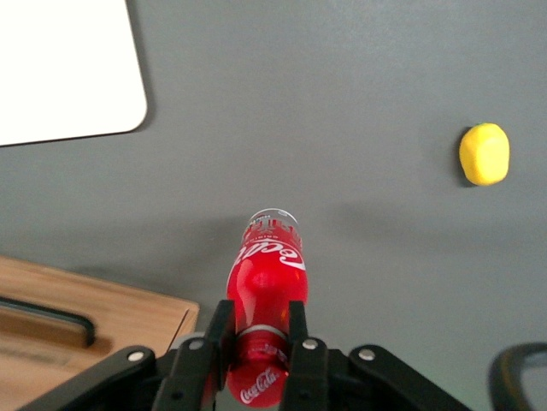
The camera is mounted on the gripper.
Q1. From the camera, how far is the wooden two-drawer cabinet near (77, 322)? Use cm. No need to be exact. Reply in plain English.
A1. The wooden two-drawer cabinet near (77, 322) is at a depth of 36cm.

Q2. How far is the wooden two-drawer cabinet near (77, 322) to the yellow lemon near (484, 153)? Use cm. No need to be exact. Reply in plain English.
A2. The actual distance between the wooden two-drawer cabinet near (77, 322) and the yellow lemon near (484, 153) is close to 52cm.

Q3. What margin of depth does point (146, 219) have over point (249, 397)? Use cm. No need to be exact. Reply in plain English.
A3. The range offset of point (146, 219) beyond point (249, 397) is 33cm.

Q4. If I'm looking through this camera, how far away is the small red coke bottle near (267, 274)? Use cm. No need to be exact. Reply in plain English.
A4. The distance between the camera and the small red coke bottle near (267, 274) comes out to 19cm.

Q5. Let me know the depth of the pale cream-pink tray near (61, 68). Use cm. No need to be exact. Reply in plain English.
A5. The pale cream-pink tray near (61, 68) is at a depth of 41cm.

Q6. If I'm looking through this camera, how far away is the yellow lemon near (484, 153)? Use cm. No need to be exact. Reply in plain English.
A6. In camera coordinates, the yellow lemon near (484, 153) has a depth of 40cm.

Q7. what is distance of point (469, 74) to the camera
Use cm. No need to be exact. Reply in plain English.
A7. The z-distance from the camera to point (469, 74) is 42cm.

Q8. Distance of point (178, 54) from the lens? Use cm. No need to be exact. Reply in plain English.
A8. The scene depth at point (178, 54) is 40cm.

